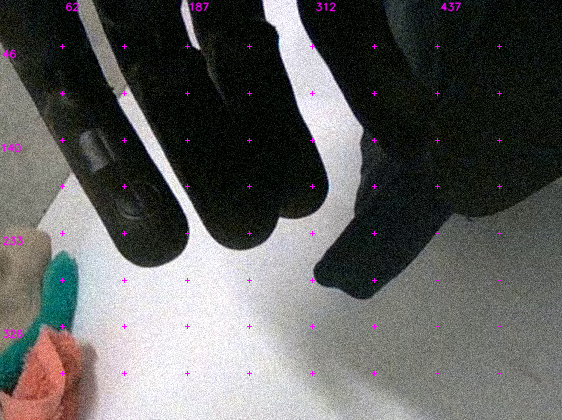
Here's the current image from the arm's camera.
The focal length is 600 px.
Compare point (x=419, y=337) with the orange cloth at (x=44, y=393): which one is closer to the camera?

Point (x=419, y=337)

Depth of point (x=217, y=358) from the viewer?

227mm

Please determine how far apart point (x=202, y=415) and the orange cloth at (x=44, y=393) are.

89mm

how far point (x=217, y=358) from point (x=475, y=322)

109mm

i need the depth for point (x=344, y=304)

192mm

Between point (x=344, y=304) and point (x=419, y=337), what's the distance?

34mm

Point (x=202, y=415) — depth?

214mm

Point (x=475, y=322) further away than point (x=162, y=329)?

No

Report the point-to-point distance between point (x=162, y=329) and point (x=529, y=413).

177mm

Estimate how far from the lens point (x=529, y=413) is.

131mm

